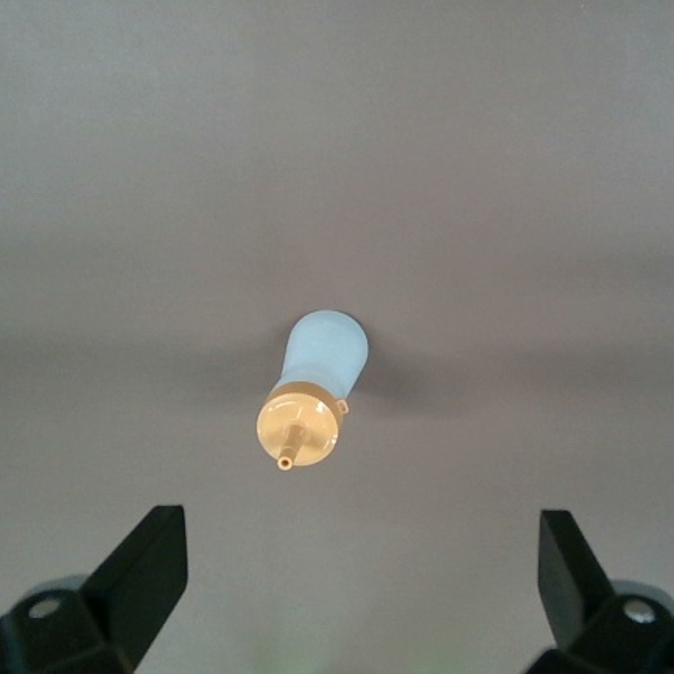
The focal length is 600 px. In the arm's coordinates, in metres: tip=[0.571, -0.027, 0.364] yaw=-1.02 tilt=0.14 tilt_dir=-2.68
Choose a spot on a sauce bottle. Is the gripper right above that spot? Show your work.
Sauce bottle: at (315, 391)
Spot straight below the gripper: (395, 265)
Gap right in the image ≈ -0.051 m
Gap up in the image ≈ -0.056 m
Image right, in the arm's axes = (cos(yaw), sin(yaw)) = (cos(-1.02), sin(-1.02)) = (0.523, -0.852)
Image up, in the arm's axes = (-sin(yaw), cos(yaw)) = (0.852, 0.523)
Move = gap right × image right + gap up × image up = -0.051 × (0.523, -0.852) + (-0.056) × (0.852, 0.523) = (-0.074, 0.014) m
New position = tip + move = (0.571, -0.027) + (-0.074, 0.014) = (0.497, -0.013) m
Distance to move = √((-0.074)² + 0.014²) = 0.075 m
Lined up (within 0.02 m)? 0.075 ≥ 0.02, so no
